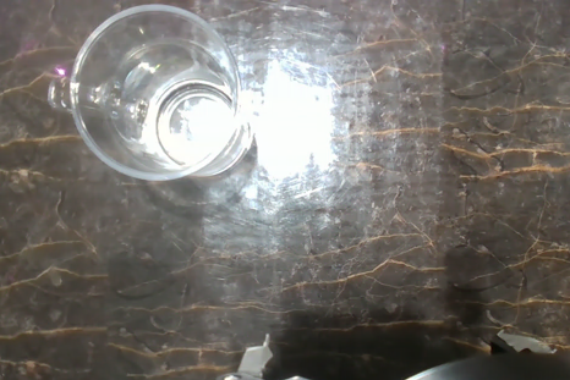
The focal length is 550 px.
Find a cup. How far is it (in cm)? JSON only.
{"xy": [148, 92], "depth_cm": 42.1}
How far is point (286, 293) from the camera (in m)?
0.42
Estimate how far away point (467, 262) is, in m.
0.42
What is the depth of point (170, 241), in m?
0.42
